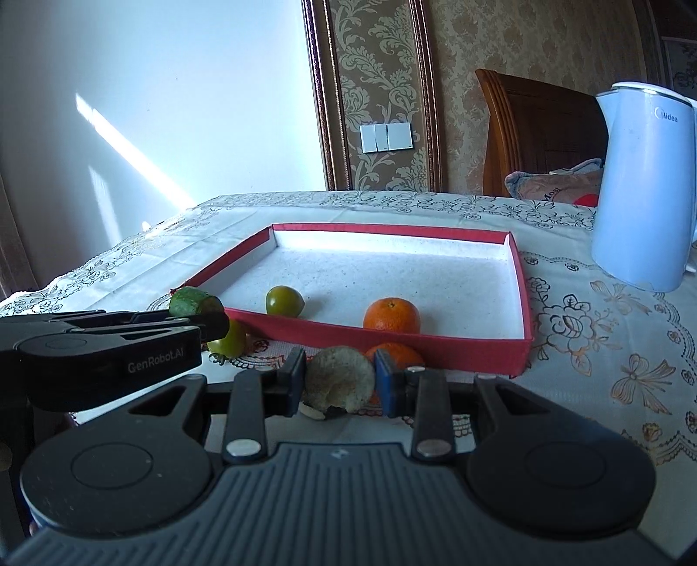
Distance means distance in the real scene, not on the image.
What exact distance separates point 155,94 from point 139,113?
0.080 meters

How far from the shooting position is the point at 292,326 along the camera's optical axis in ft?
0.817

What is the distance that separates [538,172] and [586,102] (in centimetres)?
65.9

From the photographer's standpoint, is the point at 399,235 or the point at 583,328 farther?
the point at 399,235

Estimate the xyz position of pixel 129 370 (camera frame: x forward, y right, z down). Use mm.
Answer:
(99, -78, 36)

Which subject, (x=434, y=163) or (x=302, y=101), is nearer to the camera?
(x=302, y=101)

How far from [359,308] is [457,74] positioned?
3.690ft

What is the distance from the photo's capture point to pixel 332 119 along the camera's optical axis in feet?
2.973

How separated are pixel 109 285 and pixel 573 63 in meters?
2.040

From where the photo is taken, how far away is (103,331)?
0.382 feet

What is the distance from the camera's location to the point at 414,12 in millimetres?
809

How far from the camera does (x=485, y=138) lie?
112.4cm

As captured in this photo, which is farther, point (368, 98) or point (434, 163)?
point (434, 163)

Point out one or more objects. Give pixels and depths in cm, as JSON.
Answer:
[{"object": "greenish round fruit", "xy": [284, 301], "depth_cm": 27.8}]

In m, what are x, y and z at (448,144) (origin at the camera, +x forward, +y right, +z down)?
(1.095, 0.409, -0.489)

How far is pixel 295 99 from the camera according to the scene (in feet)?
2.929

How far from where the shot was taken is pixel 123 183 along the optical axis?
0.882 metres

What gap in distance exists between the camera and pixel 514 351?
0.617ft
